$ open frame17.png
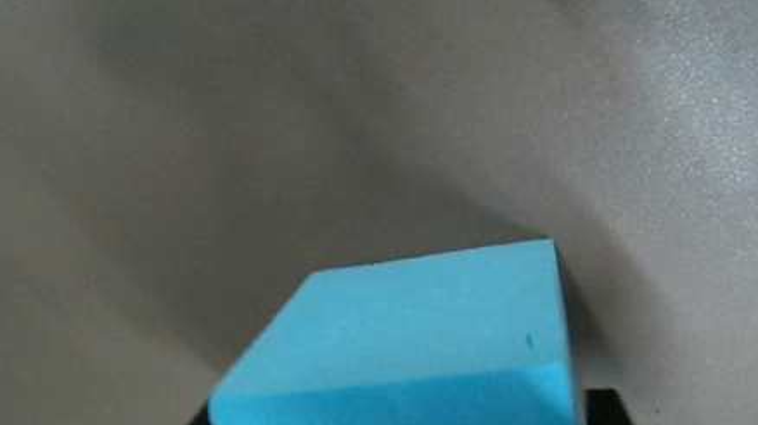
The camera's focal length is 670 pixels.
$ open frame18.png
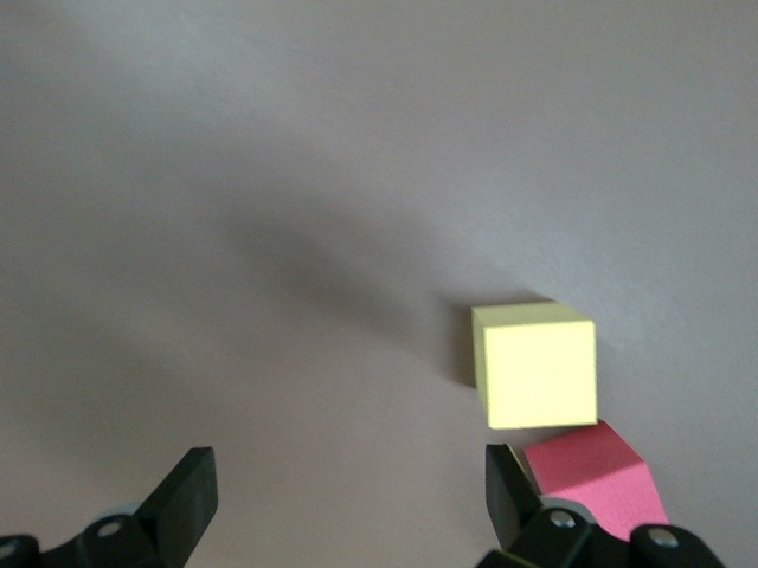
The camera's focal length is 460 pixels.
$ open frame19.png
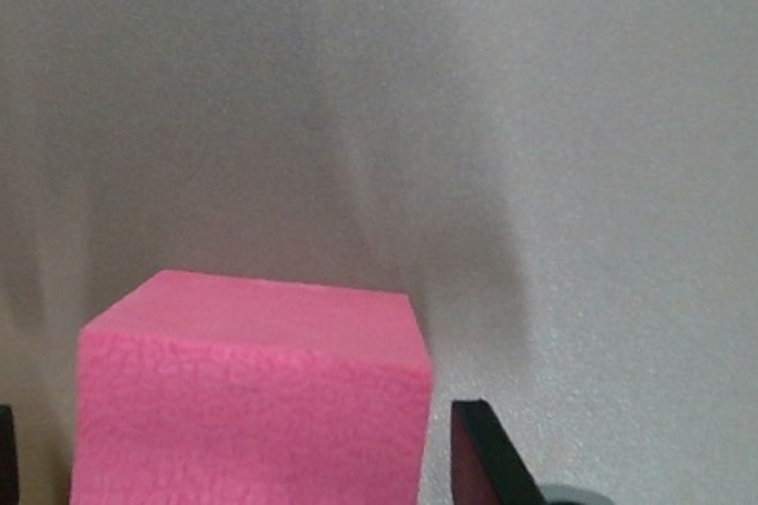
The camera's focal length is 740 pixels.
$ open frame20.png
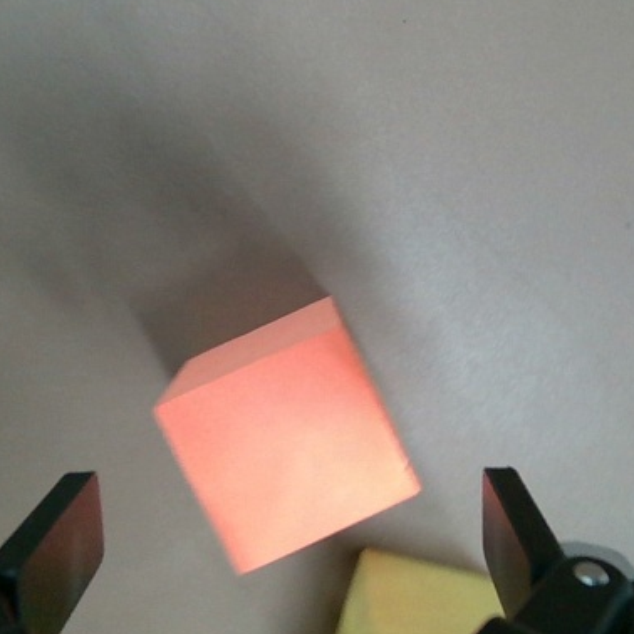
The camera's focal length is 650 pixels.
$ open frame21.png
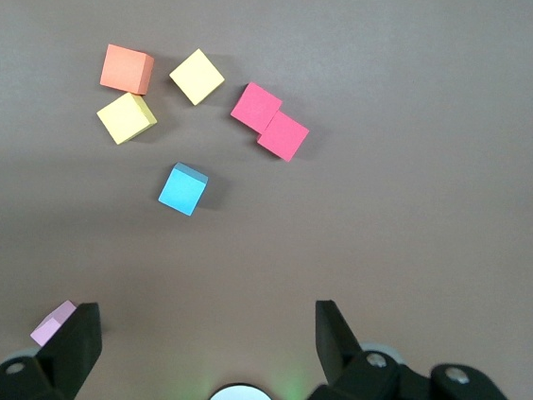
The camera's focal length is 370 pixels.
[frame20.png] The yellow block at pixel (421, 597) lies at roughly 241 millimeters from the camera.
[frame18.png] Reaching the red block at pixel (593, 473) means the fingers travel 140 millimeters right, 66 millimeters down and 102 millimeters forward.
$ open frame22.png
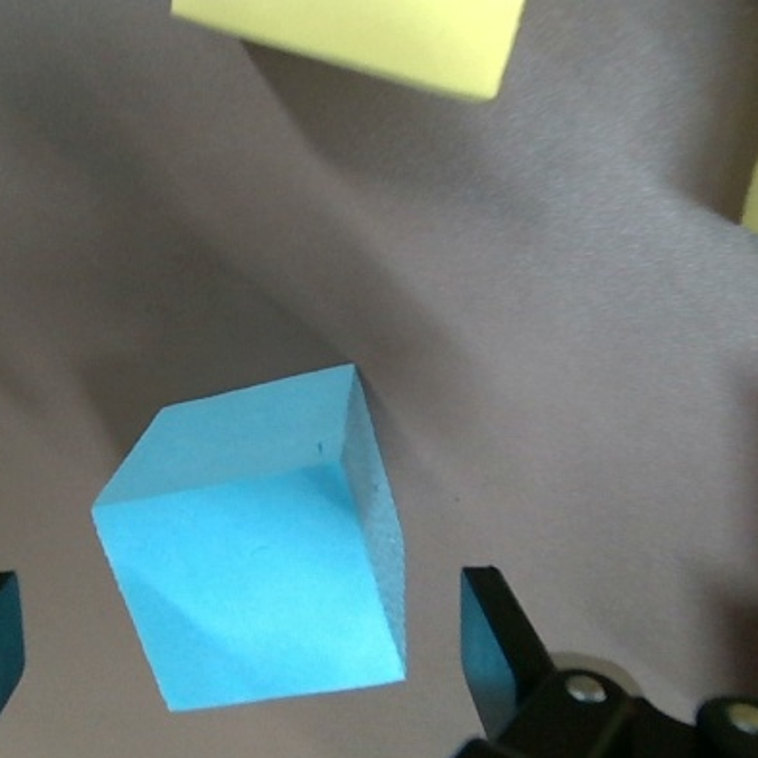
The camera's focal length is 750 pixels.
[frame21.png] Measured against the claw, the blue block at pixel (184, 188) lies left.
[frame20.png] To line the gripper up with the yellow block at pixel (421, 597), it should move 43 millimeters right and 81 millimeters down.
